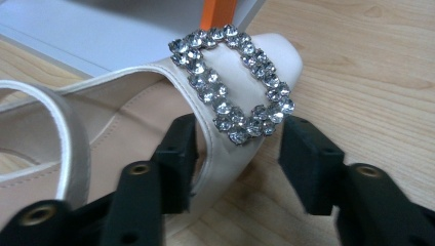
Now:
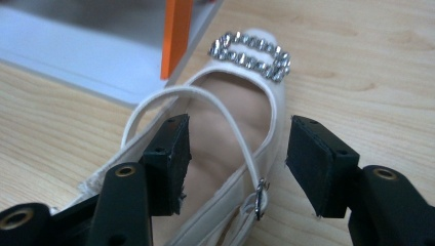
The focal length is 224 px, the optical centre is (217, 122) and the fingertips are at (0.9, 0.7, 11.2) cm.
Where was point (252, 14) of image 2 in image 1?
[312, 4]
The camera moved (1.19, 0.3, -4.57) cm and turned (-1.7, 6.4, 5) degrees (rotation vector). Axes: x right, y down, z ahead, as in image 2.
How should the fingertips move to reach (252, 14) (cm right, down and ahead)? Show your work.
Match in image 1: (312, 4)
Lens distortion: small
With the camera's turn undone = (312, 4) rotated by (1.7, -6.4, -5) degrees = (275, -7)
Disparity in x = 275 − 252 = 23 px
Pixels from centre = 275 − 217 = 58 px
Depth = (focal length × move right − pixels from centre × move ahead) / disparity = (224 × 1.19 − 58 × (-4.57)) / 23 = (266.56 − (-265.06)) / 23 = 531.62 / 23 = 23.1 cm
Right of the camera = (x − centre x) × depth / focal length = (252 − 217) × 23.1 / 224 = 3.6 cm
Down from the camera = (y − centre y) × depth / focal length = (14 − 122) × 23.1 / 224 = -11.1 cm
From the fingertips = (right, down, depth) − fingertips = (3.6, -11.1, 23.1) − (0.9, 0.7, 11.2) = (2.7, -11.8, 11.9) cm
If I closed now, would that point be between the fingertips? no
